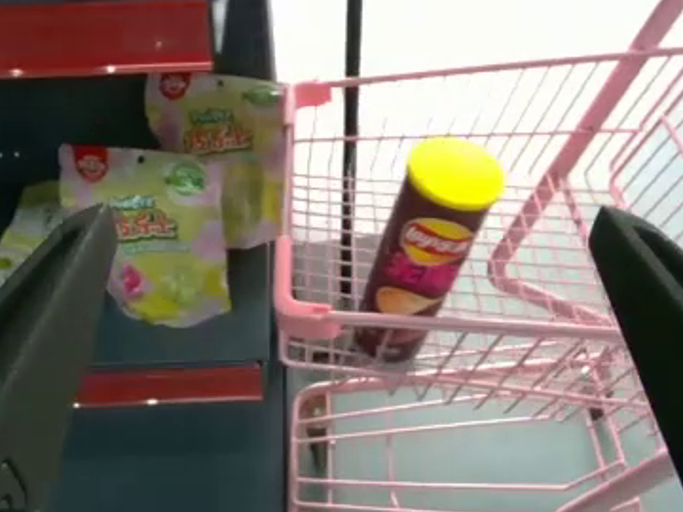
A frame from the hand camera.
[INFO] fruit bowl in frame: N.
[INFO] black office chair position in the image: Black office chair not found.
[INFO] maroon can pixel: 425,251
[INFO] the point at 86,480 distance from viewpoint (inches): 38
